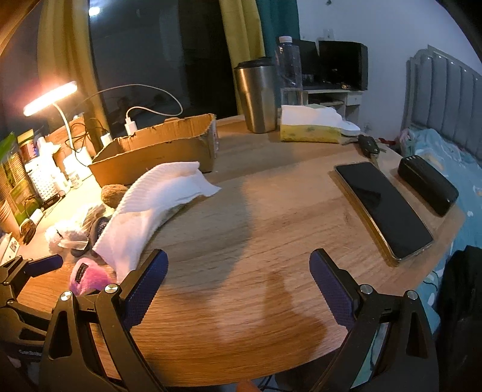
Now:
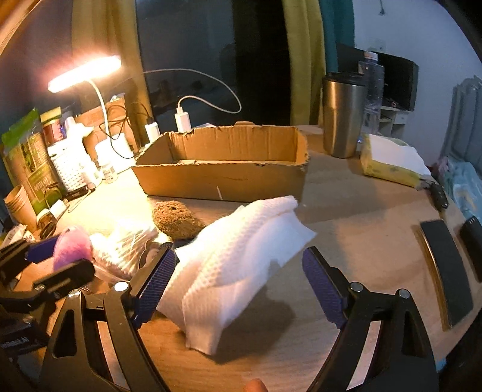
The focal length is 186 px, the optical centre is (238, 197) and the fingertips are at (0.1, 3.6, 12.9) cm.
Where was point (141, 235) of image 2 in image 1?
[92, 210]
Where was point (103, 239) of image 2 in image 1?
[66, 221]
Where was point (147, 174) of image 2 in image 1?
[99, 169]
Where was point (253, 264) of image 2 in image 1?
[156, 201]
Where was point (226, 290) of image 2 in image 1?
[135, 222]
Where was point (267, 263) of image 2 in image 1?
[169, 200]
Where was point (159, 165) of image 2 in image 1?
[105, 160]
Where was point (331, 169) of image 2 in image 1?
[250, 143]
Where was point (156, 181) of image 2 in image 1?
[106, 173]
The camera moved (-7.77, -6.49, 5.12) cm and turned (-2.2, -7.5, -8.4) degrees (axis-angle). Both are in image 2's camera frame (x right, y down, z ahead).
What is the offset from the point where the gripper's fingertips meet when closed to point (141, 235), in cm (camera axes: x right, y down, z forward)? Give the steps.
In image 1: (92, 210)
Lens distortion: too large to triangulate
Depth ≈ 19.5 cm
Right of the camera ≈ -11.4 cm
Down from the camera ≈ 4.5 cm
From the fingertips = (right, down, depth) - fingertips = (-11.4, 4.5, 19.5) - (0.1, 3.6, 12.9) = (-11.5, 0.9, 6.6) cm
Would the fingertips close on that exact spot? no
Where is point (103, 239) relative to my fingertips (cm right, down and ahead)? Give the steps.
In image 1: (66, 221)
Lens distortion: too large to triangulate
Depth ≈ 19.9 cm
Right of the camera ≈ -18.3 cm
Down from the camera ≈ 5.7 cm
From the fingertips = (right, down, depth) - fingertips = (-18.3, 5.7, 19.9) - (0.1, 3.6, 12.9) = (-18.4, 2.1, 7.0) cm
Would the fingertips close on that exact spot? no
